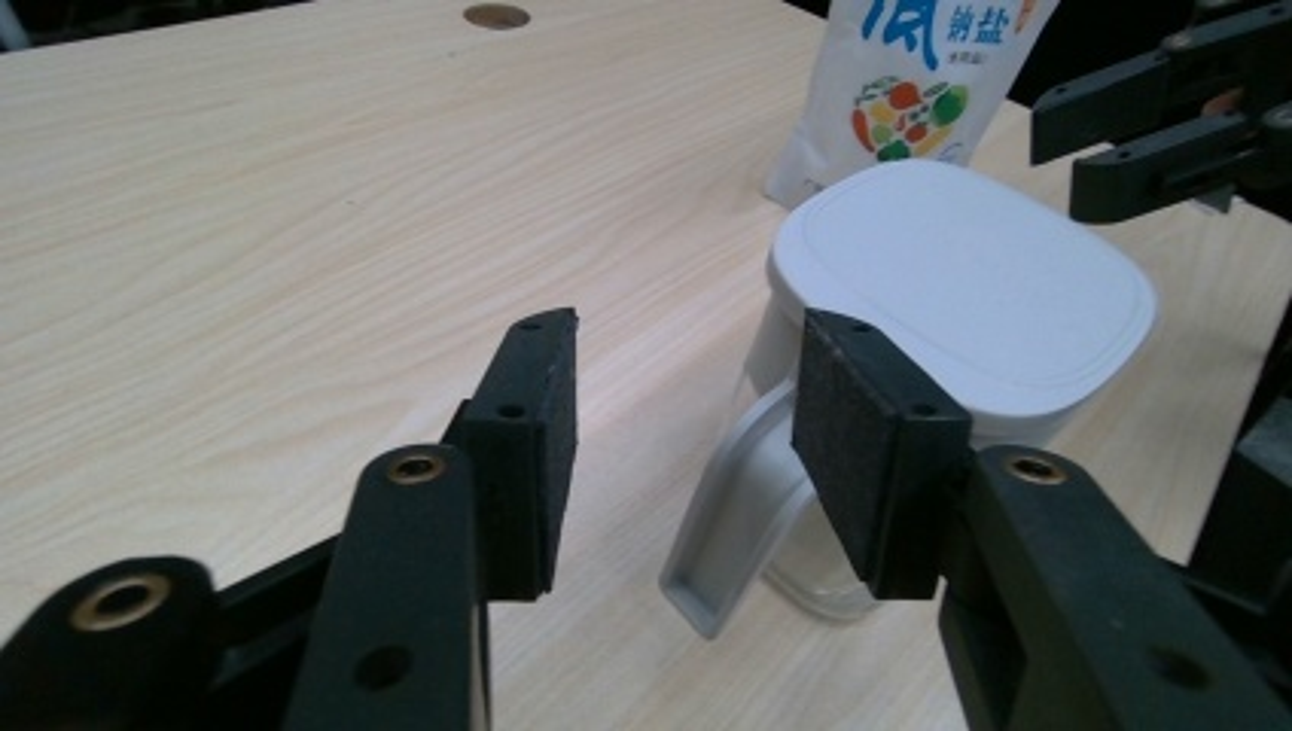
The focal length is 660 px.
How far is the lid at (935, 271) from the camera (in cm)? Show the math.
True size ≈ 7.4 cm
Edge pixels: (814, 198), (1108, 377)
Size in the image = sqrt((1108 - 814)^2 + (377 - 198)^2) = 344 px
Depth = focal length * true size / size in the image = 660 * 7.4 / 344 = 14.2 cm
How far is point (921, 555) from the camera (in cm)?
8.3
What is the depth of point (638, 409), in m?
0.258
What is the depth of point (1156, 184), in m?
0.191
